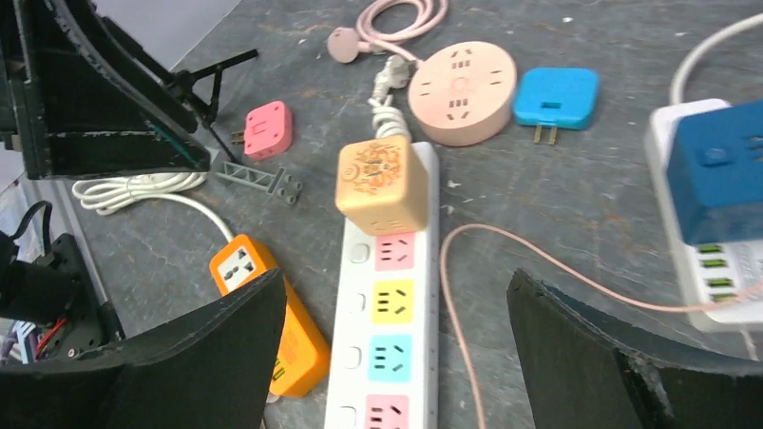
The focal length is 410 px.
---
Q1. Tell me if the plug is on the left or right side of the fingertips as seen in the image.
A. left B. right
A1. B

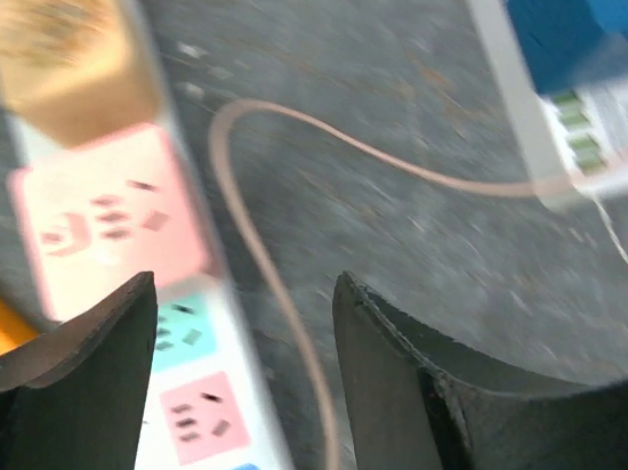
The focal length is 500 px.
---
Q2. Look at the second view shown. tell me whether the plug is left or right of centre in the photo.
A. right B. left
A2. B

